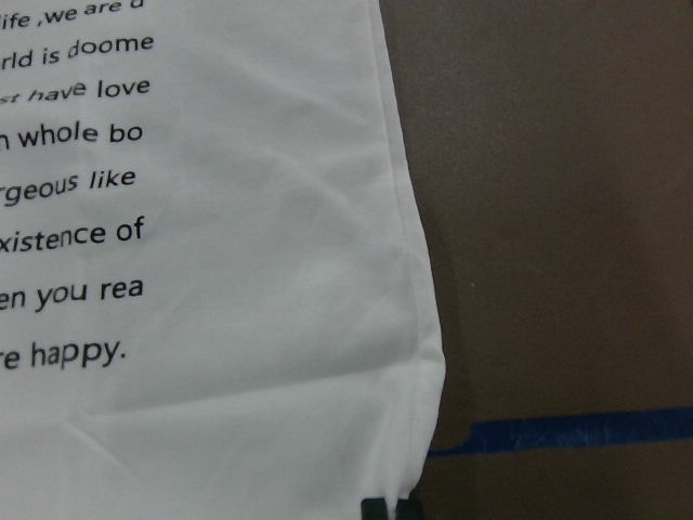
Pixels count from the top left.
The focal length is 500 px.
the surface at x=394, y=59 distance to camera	21.4 cm.
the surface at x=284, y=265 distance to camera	18.5 cm.
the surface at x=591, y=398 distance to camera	16.8 cm.
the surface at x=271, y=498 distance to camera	16.1 cm.
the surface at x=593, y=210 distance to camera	18.8 cm.
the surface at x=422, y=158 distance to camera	19.9 cm.
